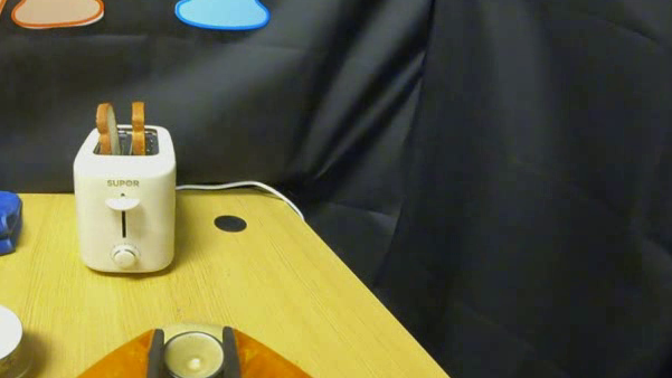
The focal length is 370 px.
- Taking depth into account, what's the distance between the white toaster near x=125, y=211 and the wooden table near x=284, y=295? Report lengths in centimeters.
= 23.0
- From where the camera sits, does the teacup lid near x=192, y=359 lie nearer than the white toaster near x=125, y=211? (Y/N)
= Y
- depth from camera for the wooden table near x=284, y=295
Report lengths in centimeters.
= 43.6
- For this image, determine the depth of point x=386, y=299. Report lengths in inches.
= 34.0
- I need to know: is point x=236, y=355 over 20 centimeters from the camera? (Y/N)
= N
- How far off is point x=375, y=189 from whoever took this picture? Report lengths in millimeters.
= 792
